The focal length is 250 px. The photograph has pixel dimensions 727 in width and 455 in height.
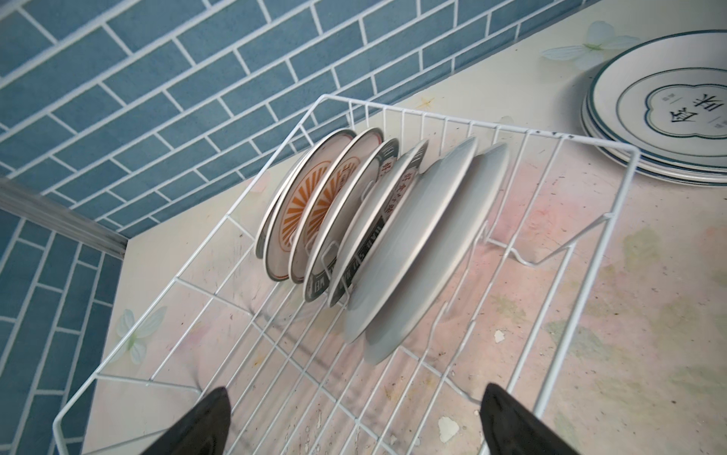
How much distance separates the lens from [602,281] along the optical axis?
0.856ft

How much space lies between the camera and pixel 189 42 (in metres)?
0.351

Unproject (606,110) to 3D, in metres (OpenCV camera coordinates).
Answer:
(0.307, -0.157, 0.311)

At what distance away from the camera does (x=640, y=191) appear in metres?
0.289

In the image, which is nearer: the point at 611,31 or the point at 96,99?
the point at 96,99

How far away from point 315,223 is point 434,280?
0.393 ft

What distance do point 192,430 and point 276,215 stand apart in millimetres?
169

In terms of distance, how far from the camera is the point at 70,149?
40.7cm

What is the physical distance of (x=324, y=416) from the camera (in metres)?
0.282

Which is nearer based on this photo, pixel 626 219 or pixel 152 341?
pixel 626 219

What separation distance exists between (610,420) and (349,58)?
20.77 inches

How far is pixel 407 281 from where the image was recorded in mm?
152

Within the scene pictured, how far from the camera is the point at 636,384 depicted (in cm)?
22.2

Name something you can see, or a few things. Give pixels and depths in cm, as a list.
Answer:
- plates (413, 252): 14.4 cm

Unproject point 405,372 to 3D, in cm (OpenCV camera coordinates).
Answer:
(5.7, 12.5, 27.7)

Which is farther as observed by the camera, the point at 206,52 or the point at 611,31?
the point at 611,31

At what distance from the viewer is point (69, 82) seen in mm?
346

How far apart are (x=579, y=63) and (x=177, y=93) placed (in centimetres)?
61.6
